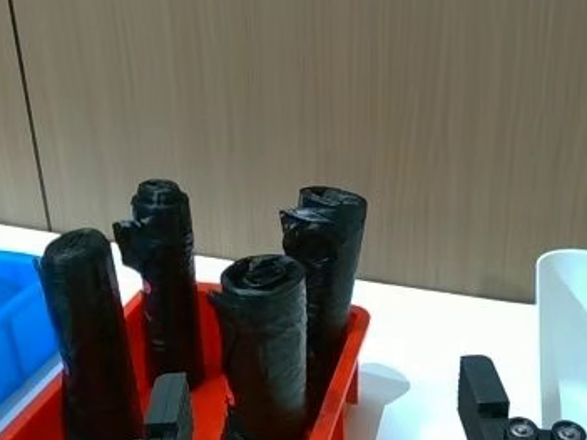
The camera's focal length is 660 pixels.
- If I'm looking through this camera, how far away is the spot at (x=433, y=169)? (in centimeters) Leave out the unit.
= 59.1
- The spot at (x=380, y=77) is how far from the camera? (in centimeters) Leave out the unit.
= 57.2
- 88 cm: is the spot at (x=137, y=235) farther than that from the camera?
= no
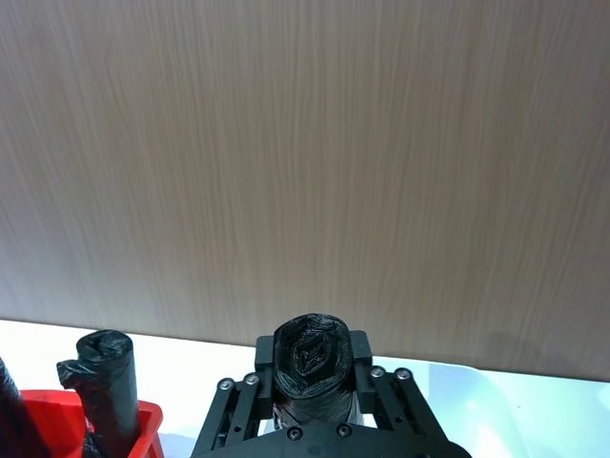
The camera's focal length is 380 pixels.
- If I'm looking through this camera, how far away is the spot at (x=269, y=254)? (in centimeters) Leave out the unit.
= 44.9
- The spot at (x=450, y=32) is how far from the camera? (in centimeters) Leave out the unit.
= 31.4
- 20 cm: is the spot at (x=332, y=426) farther than that from the camera?
= no
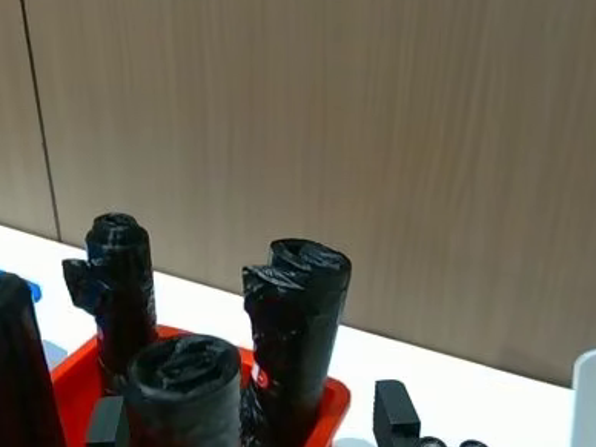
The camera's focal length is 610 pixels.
- If I'm looking through this camera, how far away is the spot at (x=57, y=192)? (in centimeters) Leave out the unit.
= 65.7
- The spot at (x=492, y=94) is how far from the camera? (in centimeters) Leave out the unit.
= 42.9
- 50 cm: is the spot at (x=332, y=275) farther than that from the camera?
= no
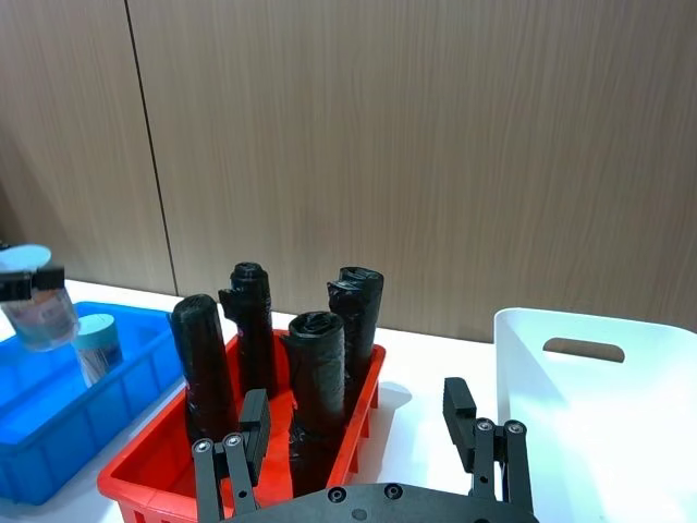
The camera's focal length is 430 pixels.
- If I'm looking through this camera, how far away is the spot at (x=525, y=23)? (in centimeters) Leave out the unit.
= 46.3
- The spot at (x=386, y=210) is how far from the camera? (in centimeters) Leave out the unit.
= 59.0
- 20 cm: is the spot at (x=601, y=58) farther than that from the camera?
= yes
